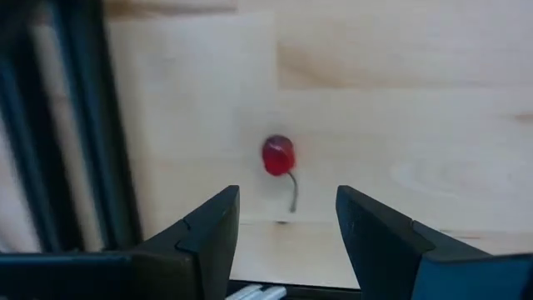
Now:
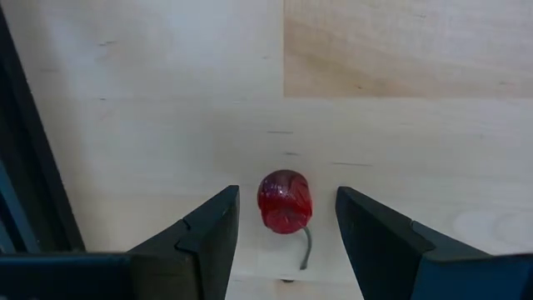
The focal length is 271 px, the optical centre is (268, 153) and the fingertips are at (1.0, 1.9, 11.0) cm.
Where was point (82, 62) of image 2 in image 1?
[152, 71]
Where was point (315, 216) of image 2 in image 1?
[298, 167]
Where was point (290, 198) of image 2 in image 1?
[281, 155]
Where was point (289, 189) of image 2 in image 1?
[280, 149]
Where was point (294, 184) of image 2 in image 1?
[284, 145]
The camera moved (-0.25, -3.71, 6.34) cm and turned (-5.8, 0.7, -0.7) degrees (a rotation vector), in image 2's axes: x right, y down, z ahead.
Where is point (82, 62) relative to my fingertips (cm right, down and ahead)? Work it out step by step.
Same point in image 1: (152, 71)
Lens distortion: small
Without the rotation = (152, 71) rotated by (5.8, -0.7, 0.7) degrees = (145, 38)
Disparity in x = 145 - 82 = 63 px
Pixels from centre = 145 - 268 = -123 px
Depth = (focal length × move right - pixels from centre × move ahead) / disparity = (271 × (-0.25) - (-123) × 6.34) / 63 = (-67.75 - (-779.82)) / 63 = 712.07 / 63 = 11.3 cm
Right of the camera ≈ -7.9 cm
Down from the camera ≈ -3.9 cm
From the fingertips = (right, down, depth) - fingertips = (-7.9, -3.9, 11.3) - (1.0, 1.9, 11.0) = (-8.9, -5.8, 0.3) cm
Between the fingers? no
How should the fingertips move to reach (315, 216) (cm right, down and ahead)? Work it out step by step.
Same point in image 1: (298, 167)
Lens distortion: small
Without the rotation = (298, 167) rotated by (5.8, -0.7, 0.7) degrees = (295, 140)
Disparity in y = 140 - 216 = -76 px
Pixels from centre = 140 - 153 = -13 px
Depth = (focal length × move down - pixels from centre × move ahead) / disparity = (271 × (-3.71) - (-13) × 6.34) / (-76) = (-1005.41 - (-82.42)) / (-76) = -922.99 / (-76) = 12.1 cm
Right of the camera = (x - centre x) × depth / focal length = (315 - 268) × 12.1 / 271 = 2.1 cm
Down from the camera = (y - centre y) × depth / focal length = (216 - 153) × 12.1 / 271 = 2.8 cm
From the fingertips = (right, down, depth) - fingertips = (2.1, 2.8, 12.1) - (1.0, 1.9, 11.0) = (1.1, 0.9, 1.1) cm
Between the fingers? maybe
